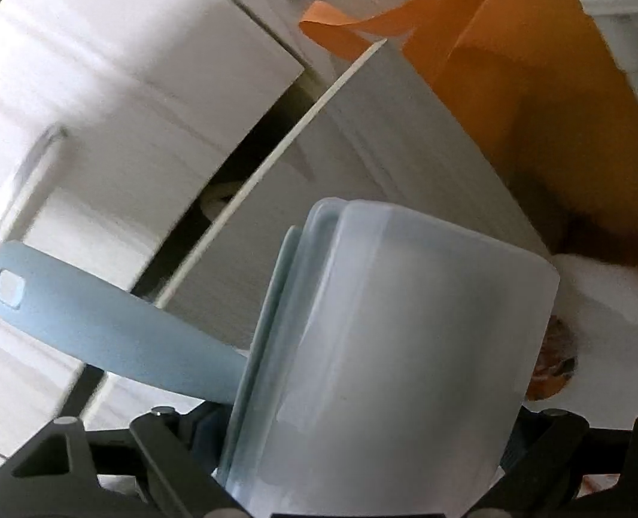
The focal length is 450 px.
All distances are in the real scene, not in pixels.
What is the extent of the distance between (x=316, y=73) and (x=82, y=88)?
0.559 ft

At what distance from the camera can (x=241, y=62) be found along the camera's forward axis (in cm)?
29.3

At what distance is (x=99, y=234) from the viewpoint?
0.28 metres

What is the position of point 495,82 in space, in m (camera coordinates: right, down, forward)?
(0.113, -0.119, 0.261)

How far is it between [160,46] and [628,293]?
426 millimetres

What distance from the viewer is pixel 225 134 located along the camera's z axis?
11.85 inches

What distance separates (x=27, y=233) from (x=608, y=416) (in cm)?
48.1

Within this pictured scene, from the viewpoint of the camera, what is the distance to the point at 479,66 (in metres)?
0.25

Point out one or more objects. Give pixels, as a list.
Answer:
- lint roller (395, 353)

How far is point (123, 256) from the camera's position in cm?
29.1

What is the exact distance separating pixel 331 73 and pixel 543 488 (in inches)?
12.35

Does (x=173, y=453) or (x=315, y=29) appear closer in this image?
(x=173, y=453)

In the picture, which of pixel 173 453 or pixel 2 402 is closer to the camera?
pixel 173 453

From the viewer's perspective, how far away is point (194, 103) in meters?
0.29

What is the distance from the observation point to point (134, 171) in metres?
0.28

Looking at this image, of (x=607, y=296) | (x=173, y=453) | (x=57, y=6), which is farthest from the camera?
(x=607, y=296)

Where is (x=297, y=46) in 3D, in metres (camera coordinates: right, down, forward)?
(-0.019, -0.157, 0.303)

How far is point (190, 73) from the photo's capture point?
0.929 ft
